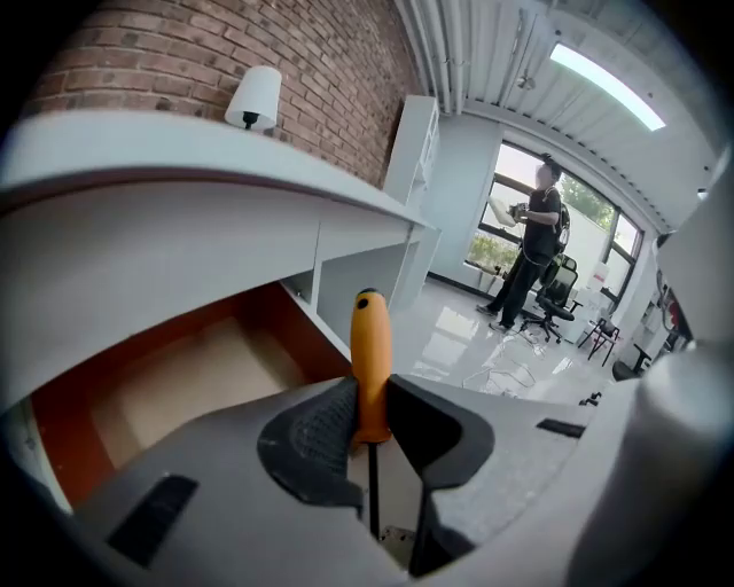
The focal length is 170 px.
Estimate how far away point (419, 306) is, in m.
1.758
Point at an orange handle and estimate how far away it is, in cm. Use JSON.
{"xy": [371, 343], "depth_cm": 10.3}
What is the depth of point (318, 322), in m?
0.202
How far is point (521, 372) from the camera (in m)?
1.064
